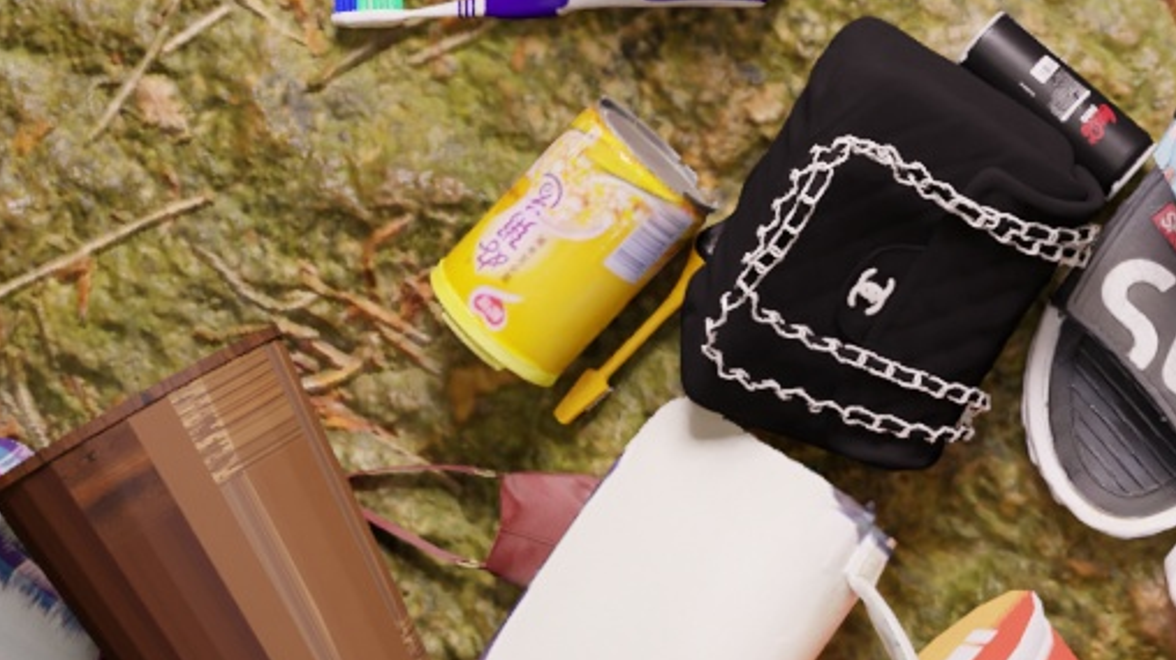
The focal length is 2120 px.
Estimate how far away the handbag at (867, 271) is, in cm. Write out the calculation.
Opposite edges: (976, 73), (755, 432)
True size ≈ 15.7 cm
Size in the image = sqrt((976 - 755)^2 + (432 - 73)^2) = 422 px
Distance = focal length * true size / size in the image = 2120 * 15.7 / 422 = 78.9 cm
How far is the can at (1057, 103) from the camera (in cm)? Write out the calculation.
Opposite edges: (978, 31), (1135, 174)
True size ≈ 8.3 cm
Size in the image = sqrt((1135 - 978)^2 + (174 - 31)^2) = 212 px
Distance = focal length * true size / size in the image = 2120 * 8.3 / 212 = 83.0 cm
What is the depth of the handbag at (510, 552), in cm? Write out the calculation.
Opposite edges: (350, 477), (593, 492)
True size ≈ 10.2 cm
Size in the image = sqrt((593 - 350)^2 + (492 - 477)^2) = 243 px
Distance = focal length * true size / size in the image = 2120 * 10.2 / 243 = 89.0 cm
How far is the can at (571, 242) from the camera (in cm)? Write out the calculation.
Opposite edges: (666, 143), (471, 351)
True size ≈ 11.4 cm
Size in the image = sqrt((666 - 471)^2 + (351 - 143)^2) = 285 px
Distance = focal length * true size / size in the image = 2120 * 11.4 / 285 = 84.8 cm
